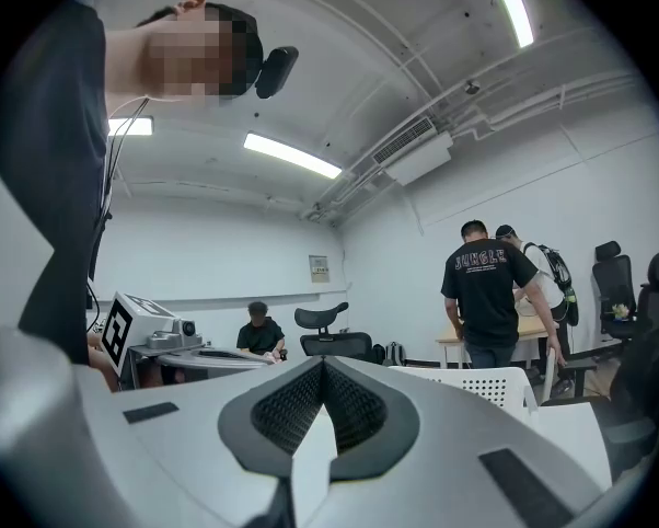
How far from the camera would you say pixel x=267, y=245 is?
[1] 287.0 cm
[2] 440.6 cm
[1] 287.0 cm
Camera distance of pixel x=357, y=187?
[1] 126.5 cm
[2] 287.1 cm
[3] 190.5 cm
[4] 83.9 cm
[2] 287.1 cm
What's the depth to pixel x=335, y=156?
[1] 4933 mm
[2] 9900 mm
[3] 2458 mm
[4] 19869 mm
[3] 2458 mm
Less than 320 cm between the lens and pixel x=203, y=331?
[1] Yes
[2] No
[1] Yes
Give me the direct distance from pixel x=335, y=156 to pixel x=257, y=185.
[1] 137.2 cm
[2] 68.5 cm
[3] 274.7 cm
[1] 137.2 cm
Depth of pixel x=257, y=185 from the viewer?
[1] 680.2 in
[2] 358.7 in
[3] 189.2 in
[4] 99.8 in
[4] 99.8 in
